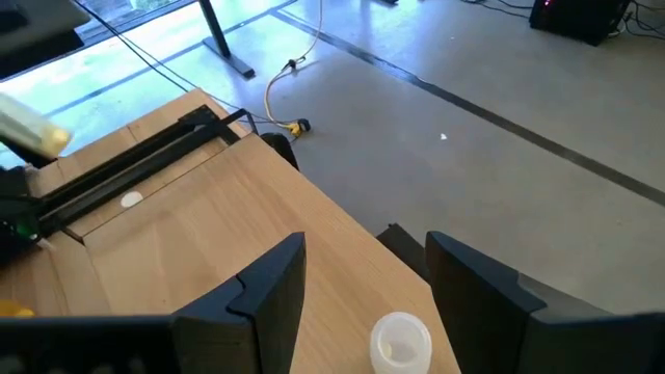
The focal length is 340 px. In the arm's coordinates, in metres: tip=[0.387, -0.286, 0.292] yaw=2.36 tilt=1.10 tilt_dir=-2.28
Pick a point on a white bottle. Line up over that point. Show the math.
White bottle: at (402, 341)
Going straight down, the gripper lands at: (381, 336)
Gap right in the image: about 0.011 m
Gap up in the image: about -0.001 m
Image right, in the arm's axes = (cos(yaw), sin(yaw)) = (cos(2.36), sin(2.36)) = (-0.710, 0.704)
Image up, in the arm's axes = (-sin(yaw), cos(yaw)) = (-0.704, -0.710)
Move = gap right * image right + gap up * image up = 0.011 * (-0.710, 0.704) + (-0.001) * (-0.704, -0.710) = (-0.007, 0.008) m
Target = tip + move = (0.387, -0.286) + (-0.007, 0.008) = (0.380, -0.278) m
Length of the move = sqrt((-0.007)^2 + 0.008^2) = 0.011 m
Lined up to begin with (within 0.02 m)? 0.011 < 0.02, so yes
